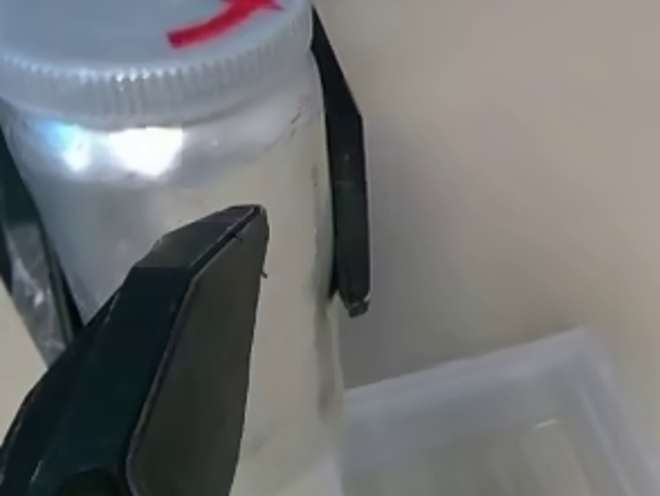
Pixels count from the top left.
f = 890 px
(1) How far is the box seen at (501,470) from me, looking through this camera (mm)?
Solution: Approximately 306 mm.
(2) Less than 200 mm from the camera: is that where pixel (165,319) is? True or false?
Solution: True.
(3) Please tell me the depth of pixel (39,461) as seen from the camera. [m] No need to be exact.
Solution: Approximately 0.08 m.
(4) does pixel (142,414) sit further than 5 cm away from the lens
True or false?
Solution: True.
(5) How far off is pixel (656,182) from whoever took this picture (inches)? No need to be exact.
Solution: Approximately 15 in.
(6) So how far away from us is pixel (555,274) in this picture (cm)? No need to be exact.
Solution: Approximately 35 cm.
